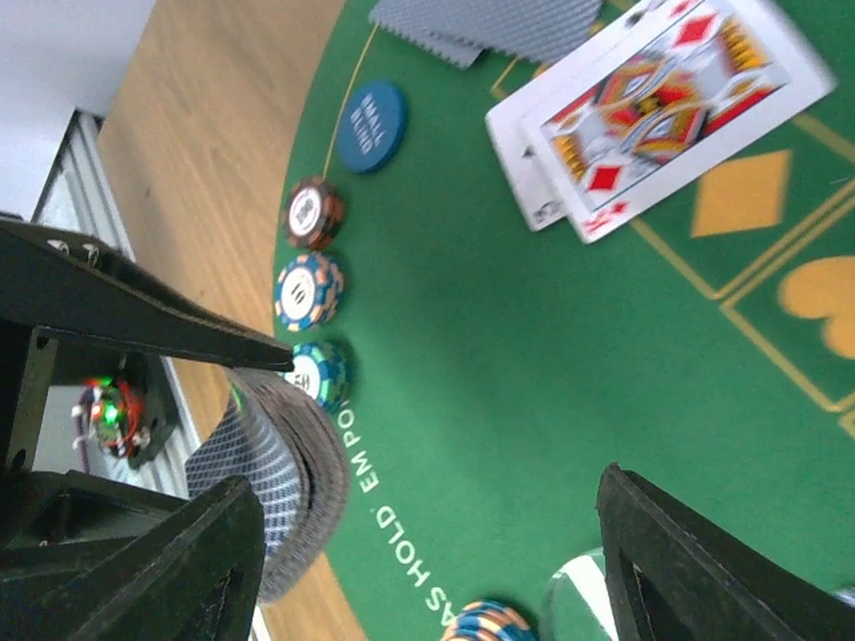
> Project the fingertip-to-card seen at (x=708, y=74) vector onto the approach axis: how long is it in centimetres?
Approximately 11.8 centimetres
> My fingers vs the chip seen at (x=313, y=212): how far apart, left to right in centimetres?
Left: 6.3 centimetres
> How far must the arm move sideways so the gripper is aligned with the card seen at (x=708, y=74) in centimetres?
Right: 9.2 centimetres
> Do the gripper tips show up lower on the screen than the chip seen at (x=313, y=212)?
Yes
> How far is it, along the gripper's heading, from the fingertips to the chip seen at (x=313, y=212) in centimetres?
Approximately 20.6 centimetres
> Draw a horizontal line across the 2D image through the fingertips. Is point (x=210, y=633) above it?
No
